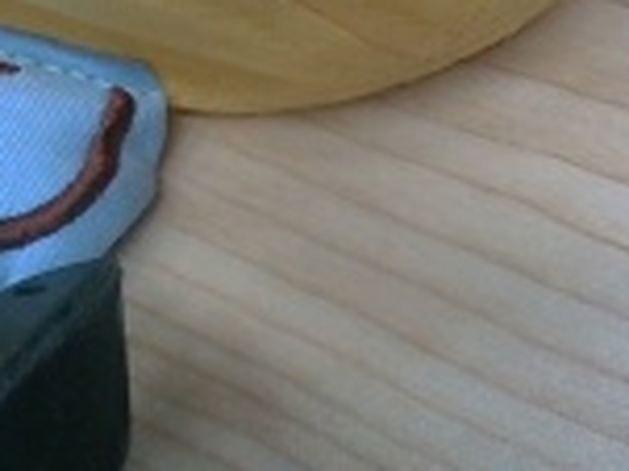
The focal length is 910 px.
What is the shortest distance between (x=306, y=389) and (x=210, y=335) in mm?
14

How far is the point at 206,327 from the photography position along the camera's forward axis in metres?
0.115

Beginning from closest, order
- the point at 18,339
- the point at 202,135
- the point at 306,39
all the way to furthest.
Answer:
the point at 18,339 → the point at 306,39 → the point at 202,135

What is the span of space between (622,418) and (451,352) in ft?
0.072

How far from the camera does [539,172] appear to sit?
0.124 m

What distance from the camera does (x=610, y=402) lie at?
0.107m

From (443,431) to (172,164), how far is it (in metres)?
0.053

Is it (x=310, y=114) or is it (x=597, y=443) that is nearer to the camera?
(x=597, y=443)

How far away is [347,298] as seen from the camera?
0.380ft

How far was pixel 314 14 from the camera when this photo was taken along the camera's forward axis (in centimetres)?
9.9

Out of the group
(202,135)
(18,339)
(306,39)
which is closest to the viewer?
(18,339)

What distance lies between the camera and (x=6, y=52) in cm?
12.0

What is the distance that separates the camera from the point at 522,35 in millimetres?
136

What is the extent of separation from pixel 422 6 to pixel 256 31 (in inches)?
0.74

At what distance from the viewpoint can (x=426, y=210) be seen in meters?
0.122

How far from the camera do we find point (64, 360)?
0.079 meters

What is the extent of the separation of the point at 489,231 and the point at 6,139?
0.061m

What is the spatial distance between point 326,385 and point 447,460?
0.056ft

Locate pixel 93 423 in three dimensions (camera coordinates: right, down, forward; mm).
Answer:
(-20, 17, 84)

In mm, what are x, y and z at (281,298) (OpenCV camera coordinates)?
(-4, 8, 116)

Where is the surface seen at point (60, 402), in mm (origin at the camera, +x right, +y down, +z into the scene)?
(-21, 14, 78)

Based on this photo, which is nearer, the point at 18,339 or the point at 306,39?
the point at 18,339
